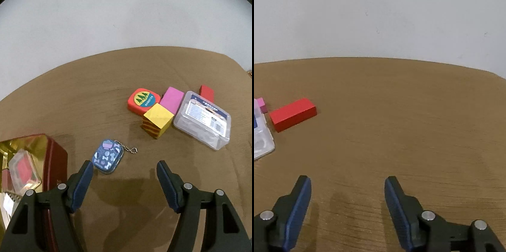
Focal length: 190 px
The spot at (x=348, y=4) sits 371 millimeters from the camera.
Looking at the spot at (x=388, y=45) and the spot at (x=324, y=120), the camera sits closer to the spot at (x=324, y=120).
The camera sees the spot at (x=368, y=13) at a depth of 384 millimeters.
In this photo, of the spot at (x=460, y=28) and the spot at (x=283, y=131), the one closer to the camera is the spot at (x=283, y=131).
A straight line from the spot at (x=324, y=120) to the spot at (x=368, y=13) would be 303 millimeters long.
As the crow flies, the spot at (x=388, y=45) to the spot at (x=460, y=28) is 194 millimeters.
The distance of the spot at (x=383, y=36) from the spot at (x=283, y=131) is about 331 millimeters.
